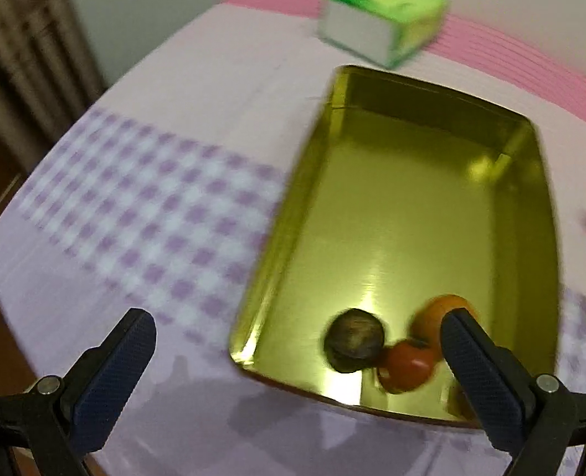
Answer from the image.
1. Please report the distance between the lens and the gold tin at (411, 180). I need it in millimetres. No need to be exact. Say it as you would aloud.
two hundred fifty-three millimetres
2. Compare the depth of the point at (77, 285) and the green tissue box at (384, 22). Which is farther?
the green tissue box at (384, 22)
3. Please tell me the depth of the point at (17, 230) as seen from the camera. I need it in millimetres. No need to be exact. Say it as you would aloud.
two hundred thirty-seven millimetres
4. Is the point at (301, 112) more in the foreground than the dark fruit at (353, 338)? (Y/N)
N
